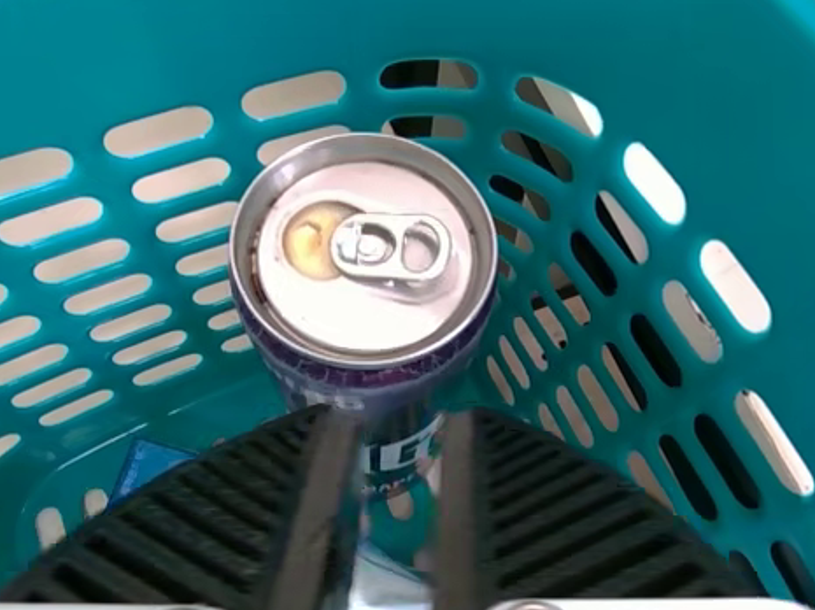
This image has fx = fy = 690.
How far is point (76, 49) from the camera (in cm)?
13.7
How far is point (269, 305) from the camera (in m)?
0.14
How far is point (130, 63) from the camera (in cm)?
14.4
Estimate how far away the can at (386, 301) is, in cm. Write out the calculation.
Real size: about 6.1 cm
Endpoints: (280, 157), (446, 383)
Size in the image = sqrt((446 - 280)^2 + (383 - 157)^2) = 280 px
Distance from the camera = focal length * real size / size in the image = 690 * 6.1 / 280 = 15.0 cm
